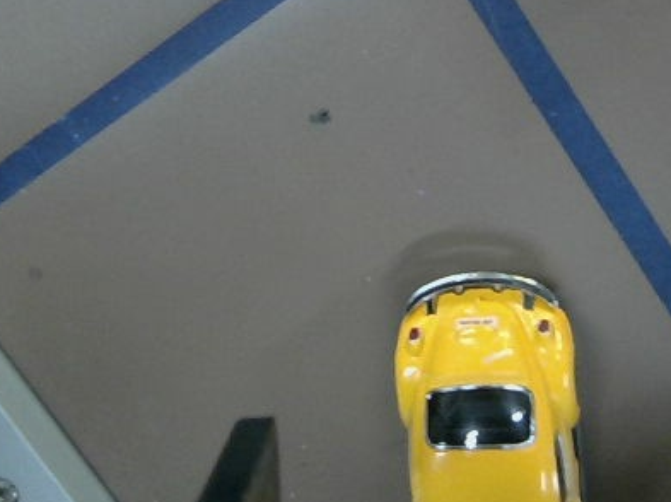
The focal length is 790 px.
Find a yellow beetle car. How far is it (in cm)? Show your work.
Location: (485, 347)
Opposite edges: (409, 431), (577, 415)
Size in pixels = √((577 - 409)² + (431 - 415)²) = 169 px
True size ≈ 4.3 cm
Depth = focal length · true size / size in pixels = 790 · 4.3 / 169 = 20.1 cm
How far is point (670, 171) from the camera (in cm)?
20.6
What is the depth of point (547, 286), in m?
0.219
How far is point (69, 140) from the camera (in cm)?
23.3
